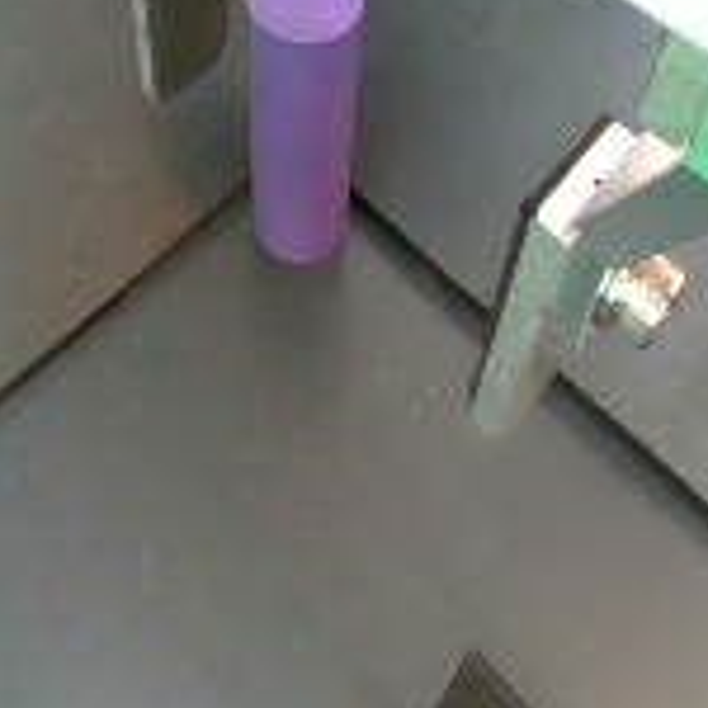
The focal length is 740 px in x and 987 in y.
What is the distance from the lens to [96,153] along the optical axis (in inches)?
13.45

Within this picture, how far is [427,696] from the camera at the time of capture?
0.933ft

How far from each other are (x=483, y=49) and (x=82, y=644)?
27.3 cm

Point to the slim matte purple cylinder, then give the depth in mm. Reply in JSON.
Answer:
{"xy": [304, 110], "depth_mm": 320}

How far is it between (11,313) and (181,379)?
8.0cm

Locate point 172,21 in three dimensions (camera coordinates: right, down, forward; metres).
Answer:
(-0.037, -0.050, 0.146)

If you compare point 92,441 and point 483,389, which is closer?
point 483,389

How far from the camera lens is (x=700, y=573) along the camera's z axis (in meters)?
0.32

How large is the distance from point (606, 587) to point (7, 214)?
0.931ft

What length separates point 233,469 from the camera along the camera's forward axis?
321 mm

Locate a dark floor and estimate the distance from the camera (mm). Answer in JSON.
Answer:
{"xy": [25, 554], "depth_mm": 293}

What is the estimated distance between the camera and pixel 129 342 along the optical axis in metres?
0.35

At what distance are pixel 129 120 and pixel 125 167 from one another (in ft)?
0.06

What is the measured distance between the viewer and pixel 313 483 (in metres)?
0.32

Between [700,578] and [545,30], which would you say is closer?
[700,578]

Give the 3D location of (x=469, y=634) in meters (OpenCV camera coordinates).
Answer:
(0.045, 0.083, 0.297)

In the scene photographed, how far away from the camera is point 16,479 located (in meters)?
0.31

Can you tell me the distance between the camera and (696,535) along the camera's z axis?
0.33 meters

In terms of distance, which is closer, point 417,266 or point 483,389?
point 483,389
